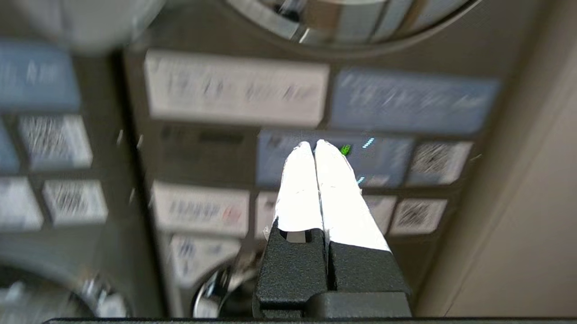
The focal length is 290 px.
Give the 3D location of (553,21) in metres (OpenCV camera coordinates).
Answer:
(0.403, -0.215, 0.446)

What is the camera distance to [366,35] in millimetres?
432

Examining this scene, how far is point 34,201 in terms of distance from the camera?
567 millimetres

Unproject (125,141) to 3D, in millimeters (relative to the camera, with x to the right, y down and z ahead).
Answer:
(-310, -39, 553)

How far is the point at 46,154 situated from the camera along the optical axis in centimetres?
52.6

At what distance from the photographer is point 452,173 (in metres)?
0.575

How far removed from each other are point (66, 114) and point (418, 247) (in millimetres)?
748

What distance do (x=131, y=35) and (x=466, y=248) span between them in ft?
2.626

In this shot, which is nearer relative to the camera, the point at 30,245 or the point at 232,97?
the point at 232,97

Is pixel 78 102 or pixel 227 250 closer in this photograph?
pixel 78 102

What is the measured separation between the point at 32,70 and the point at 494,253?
967mm

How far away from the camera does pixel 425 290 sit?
2.528ft

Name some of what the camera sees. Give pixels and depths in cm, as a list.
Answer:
- blurred control panel (391, 159): 54.1 cm
- beige wall (518, 225): 62.4 cm

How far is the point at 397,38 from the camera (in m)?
0.436

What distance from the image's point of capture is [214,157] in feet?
1.720

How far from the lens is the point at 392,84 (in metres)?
0.471

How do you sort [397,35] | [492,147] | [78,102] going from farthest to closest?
1. [492,147]
2. [78,102]
3. [397,35]

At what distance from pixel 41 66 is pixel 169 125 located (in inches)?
8.14
